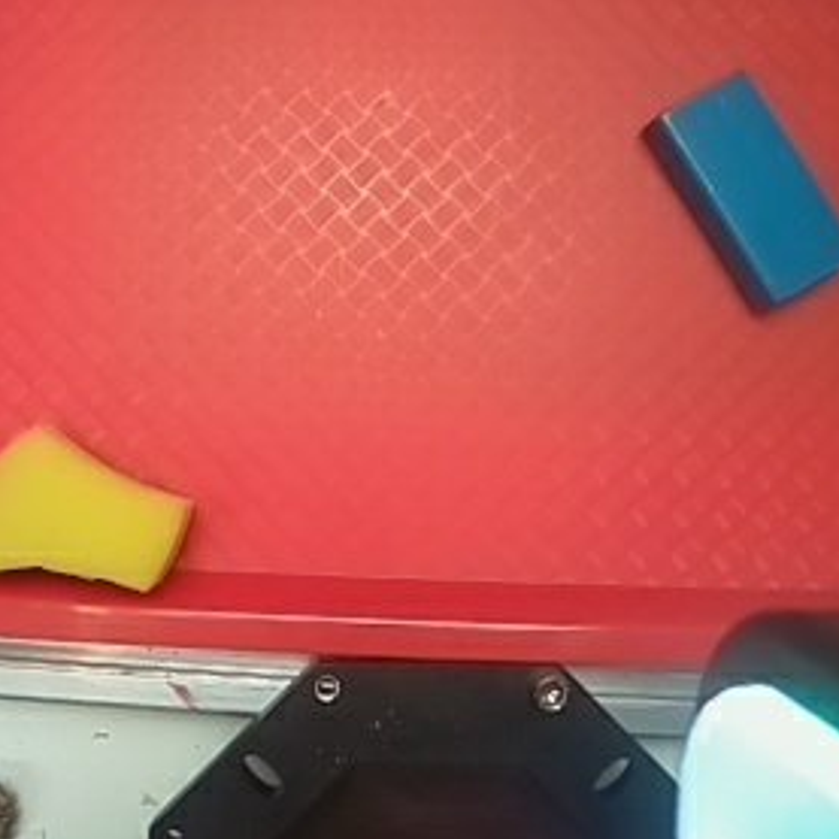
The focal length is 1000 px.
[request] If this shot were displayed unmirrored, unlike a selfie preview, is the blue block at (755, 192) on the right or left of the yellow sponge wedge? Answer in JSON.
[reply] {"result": "right"}
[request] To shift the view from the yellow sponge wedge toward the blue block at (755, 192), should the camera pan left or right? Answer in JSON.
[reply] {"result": "right"}
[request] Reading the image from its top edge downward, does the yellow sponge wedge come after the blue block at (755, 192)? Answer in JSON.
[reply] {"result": "yes"}
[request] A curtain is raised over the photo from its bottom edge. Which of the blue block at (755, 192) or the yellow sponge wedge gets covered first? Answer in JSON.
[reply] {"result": "the yellow sponge wedge"}
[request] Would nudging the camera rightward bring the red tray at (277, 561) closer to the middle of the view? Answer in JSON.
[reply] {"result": "no"}
